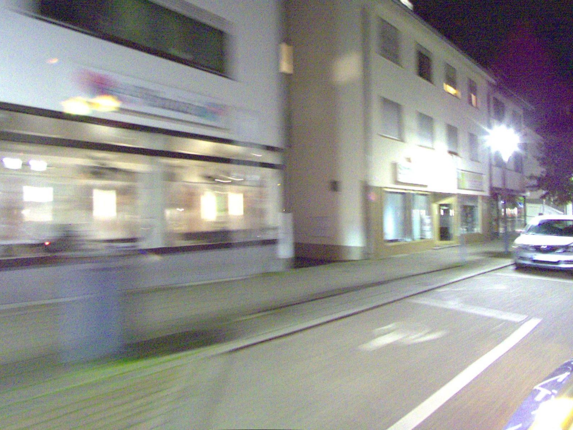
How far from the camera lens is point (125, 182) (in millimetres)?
6659

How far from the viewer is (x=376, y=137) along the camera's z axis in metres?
12.7

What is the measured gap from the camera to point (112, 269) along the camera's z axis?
20.6 ft

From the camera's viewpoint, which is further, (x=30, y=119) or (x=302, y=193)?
(x=302, y=193)

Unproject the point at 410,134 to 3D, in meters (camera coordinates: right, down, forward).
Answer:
(4.93, -3.07, 14.50)

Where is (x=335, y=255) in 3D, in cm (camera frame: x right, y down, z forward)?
(174, 138, 1283)

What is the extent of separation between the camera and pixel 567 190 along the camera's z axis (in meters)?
24.5

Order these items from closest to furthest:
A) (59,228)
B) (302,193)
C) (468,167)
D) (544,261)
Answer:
(59,228), (544,261), (302,193), (468,167)

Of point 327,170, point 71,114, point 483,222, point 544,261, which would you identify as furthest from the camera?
point 483,222

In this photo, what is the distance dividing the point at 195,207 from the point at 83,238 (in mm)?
2366

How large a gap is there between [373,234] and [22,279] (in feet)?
33.0

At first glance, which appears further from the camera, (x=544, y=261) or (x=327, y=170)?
(x=327, y=170)

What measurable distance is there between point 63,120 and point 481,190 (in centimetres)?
2034

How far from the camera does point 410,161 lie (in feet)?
46.1

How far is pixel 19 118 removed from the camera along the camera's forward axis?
5676 millimetres

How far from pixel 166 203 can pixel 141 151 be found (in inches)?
43.6

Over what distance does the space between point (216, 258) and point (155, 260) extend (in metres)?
1.43

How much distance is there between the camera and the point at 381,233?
1283cm

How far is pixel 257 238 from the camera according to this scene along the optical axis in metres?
8.89

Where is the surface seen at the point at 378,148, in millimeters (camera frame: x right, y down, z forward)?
(3211, -2260, 12751)

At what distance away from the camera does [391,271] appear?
9.22 meters

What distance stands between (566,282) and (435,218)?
9495mm

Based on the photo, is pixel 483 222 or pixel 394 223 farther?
pixel 483 222
